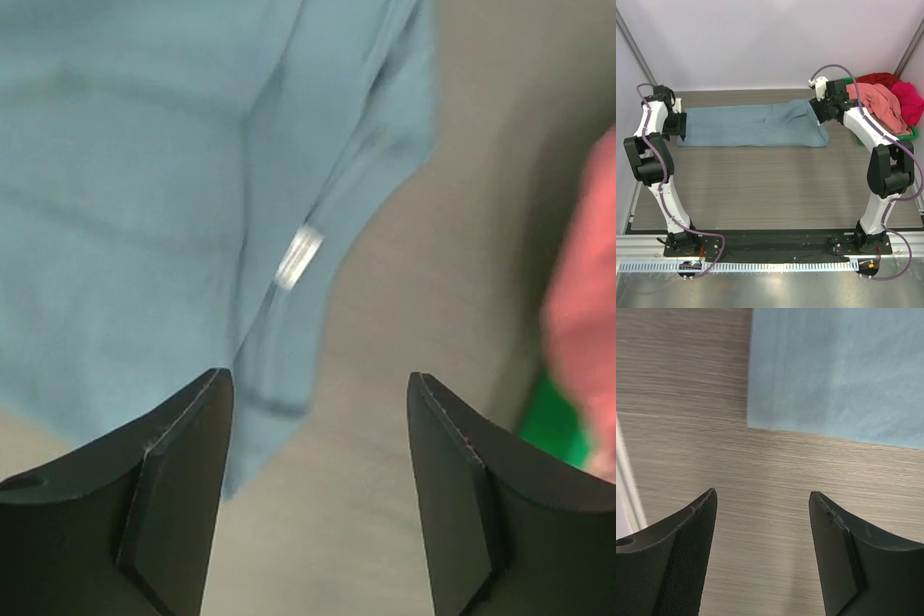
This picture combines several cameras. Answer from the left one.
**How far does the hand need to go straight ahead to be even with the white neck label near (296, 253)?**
0.127 m

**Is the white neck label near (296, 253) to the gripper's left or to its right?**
left

